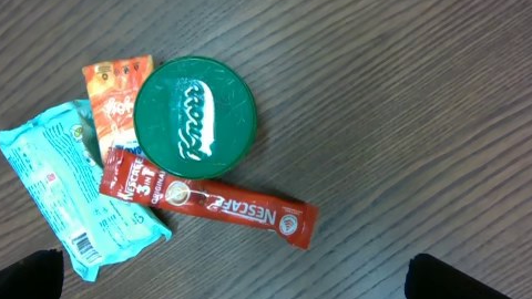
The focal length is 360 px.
Question: Where does the teal packet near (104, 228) sit laterally compared with the fingertips? Report lengths in centimeters.
Answer: left by 9.6 cm

Question: my fingertips and the green lid: how far apart? Report lengths in centimeters.
Answer: around 11.0 cm

Question: How far does the hand have to reach forward to get level with the barcode? Report lengths in centimeters.
Answer: around 13.5 cm

Question: Would the teal packet remain out ahead of the end effector after it moves 10 cm forward?
Answer: yes

